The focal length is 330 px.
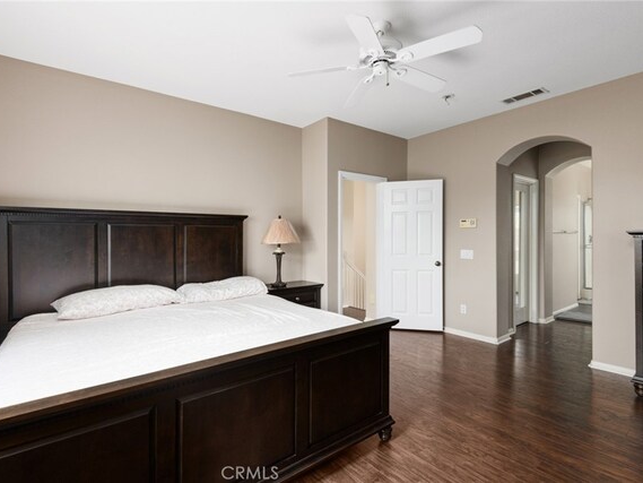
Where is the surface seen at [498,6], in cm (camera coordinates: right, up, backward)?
(113, 150, -212)

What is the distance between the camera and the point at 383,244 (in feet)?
15.4

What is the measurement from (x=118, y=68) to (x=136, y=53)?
1.15 ft

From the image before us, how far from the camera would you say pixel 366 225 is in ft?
17.0

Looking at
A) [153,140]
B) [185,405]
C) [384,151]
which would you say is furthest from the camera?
[384,151]

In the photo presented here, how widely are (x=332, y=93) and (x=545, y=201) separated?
3719 mm

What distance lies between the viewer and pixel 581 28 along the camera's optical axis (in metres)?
2.36

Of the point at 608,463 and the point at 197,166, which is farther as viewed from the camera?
the point at 197,166

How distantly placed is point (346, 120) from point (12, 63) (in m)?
3.22

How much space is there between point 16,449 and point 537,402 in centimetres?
313

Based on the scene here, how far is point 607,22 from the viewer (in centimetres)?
229

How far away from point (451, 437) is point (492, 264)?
2.50 meters

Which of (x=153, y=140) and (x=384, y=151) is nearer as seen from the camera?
(x=153, y=140)

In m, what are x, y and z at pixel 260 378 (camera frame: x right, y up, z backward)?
(-0.29, -0.65, -1.54)

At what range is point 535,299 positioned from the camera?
5.04 metres

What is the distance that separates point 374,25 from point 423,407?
2.75m

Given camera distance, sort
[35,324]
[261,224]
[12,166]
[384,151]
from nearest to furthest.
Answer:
[35,324] → [12,166] → [261,224] → [384,151]

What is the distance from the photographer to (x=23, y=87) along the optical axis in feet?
8.45

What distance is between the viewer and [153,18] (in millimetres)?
2155

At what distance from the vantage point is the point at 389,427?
2.10 meters

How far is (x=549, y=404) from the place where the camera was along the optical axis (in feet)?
8.36

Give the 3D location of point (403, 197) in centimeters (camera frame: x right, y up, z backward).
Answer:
(115, 62, -460)
